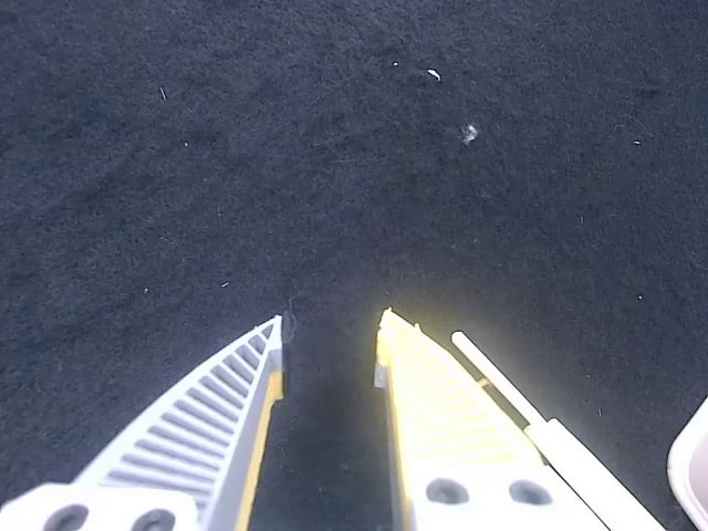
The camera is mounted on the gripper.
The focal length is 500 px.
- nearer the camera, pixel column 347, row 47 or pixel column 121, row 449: Pixel column 121, row 449
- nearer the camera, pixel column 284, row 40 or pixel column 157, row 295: Pixel column 157, row 295
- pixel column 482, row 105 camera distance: 9.5 in
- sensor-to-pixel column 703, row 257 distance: 10.0 in
